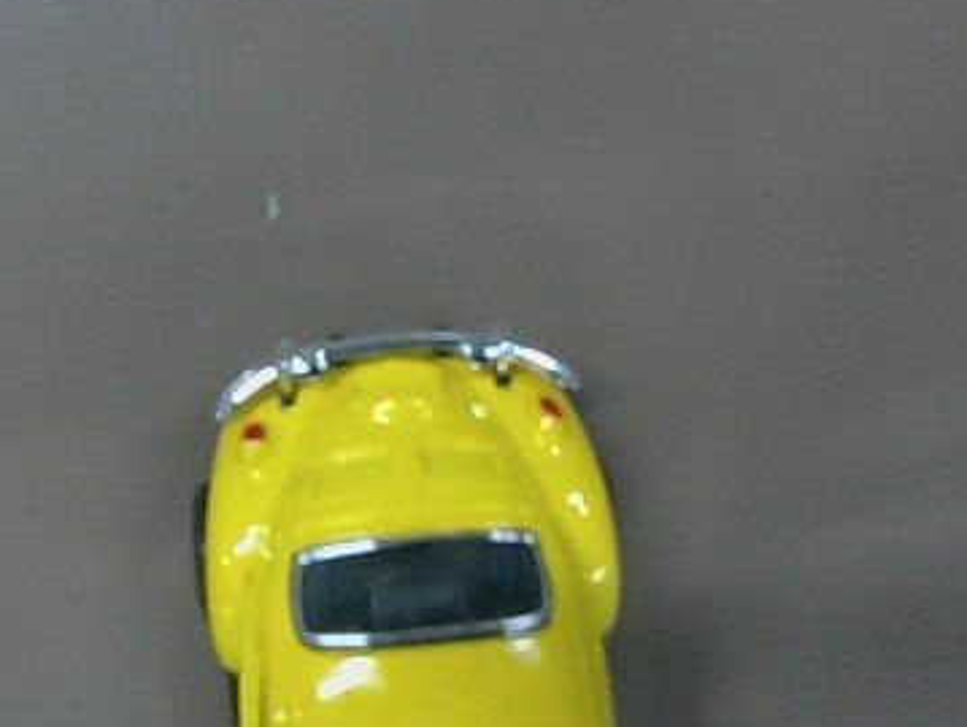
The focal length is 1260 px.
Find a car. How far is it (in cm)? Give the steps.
Position in the image: (406, 528)
Opposite edges: (238, 718), (610, 703)
Size in pixels = sqrt((610 - 238)^2 + (718 - 703)^2) = 372 px
Real size: about 4.0 cm
Depth = focal length * real size / size in pixels = 1260 * 4.0 / 372 = 13.5 cm
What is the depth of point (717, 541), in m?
0.165
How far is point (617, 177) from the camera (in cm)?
15.5
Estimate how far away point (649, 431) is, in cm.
16.2
